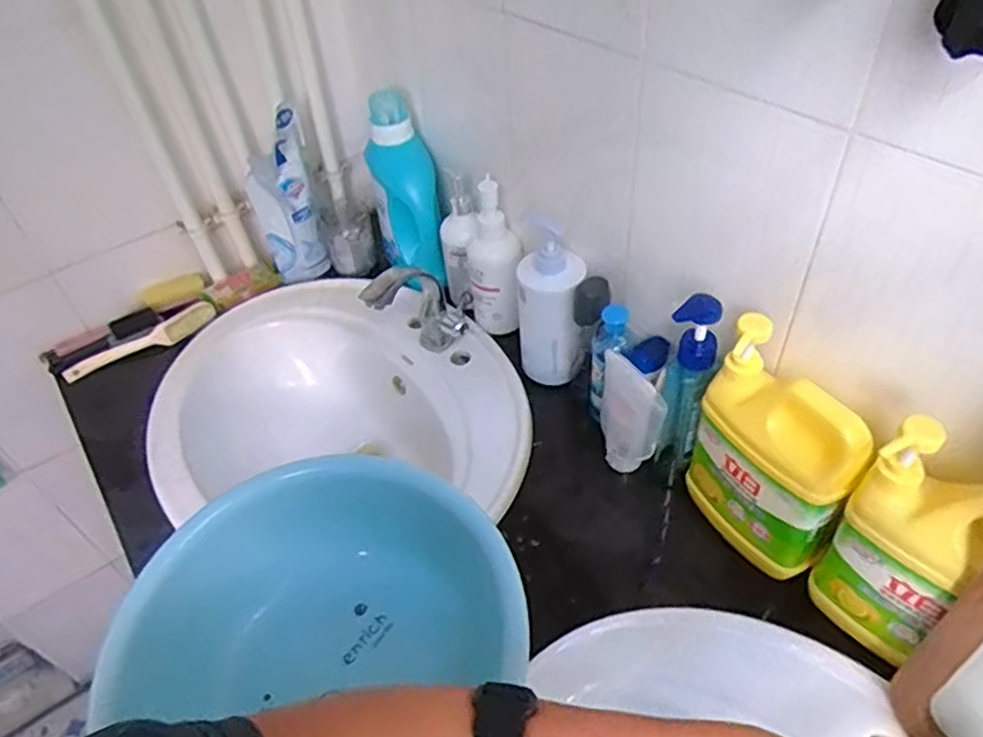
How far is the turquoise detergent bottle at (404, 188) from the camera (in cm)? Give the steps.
Edges: (395, 88), (441, 286)
Physical size ~ 29.4 cm
Apparent size = sqrt((441 - 395)**2 + (286 - 88)**2) = 203 px
Focal length ~ 670 px
Depth = focal length * physical size / apparent size = 670 * 29.4 / 203 = 97.0 cm
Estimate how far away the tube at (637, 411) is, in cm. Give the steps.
Edges: (628, 359), (618, 473)
Physical size ~ 12.5 cm
Apparent size = sqrt((628 - 618)**2 + (473 - 359)**2) = 114 px
Depth = focal length * physical size / apparent size = 670 * 12.5 / 114 = 73.5 cm
